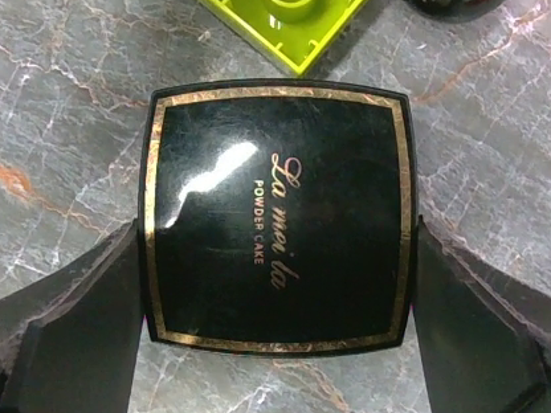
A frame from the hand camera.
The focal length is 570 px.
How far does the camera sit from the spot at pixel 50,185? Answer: Depth: 15.6 cm.
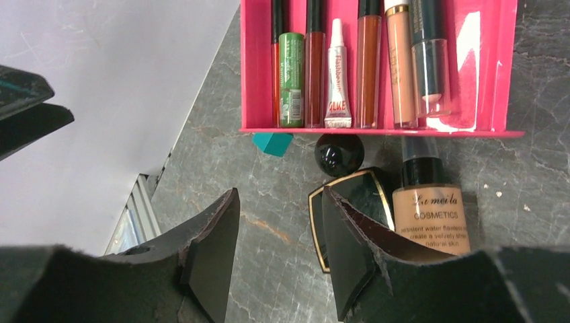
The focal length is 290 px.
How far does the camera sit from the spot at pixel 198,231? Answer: Depth: 9.1 cm.
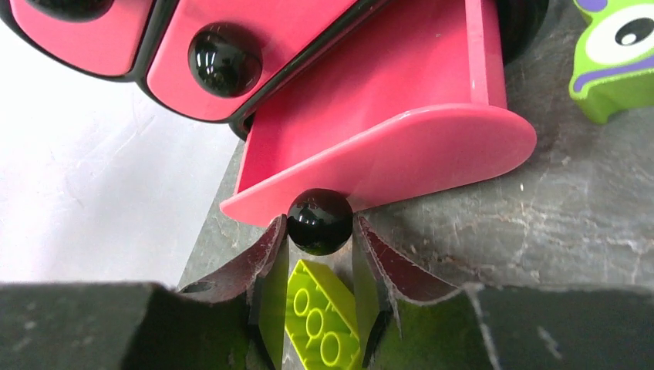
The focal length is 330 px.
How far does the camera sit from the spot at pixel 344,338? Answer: Depth: 13.9 cm.
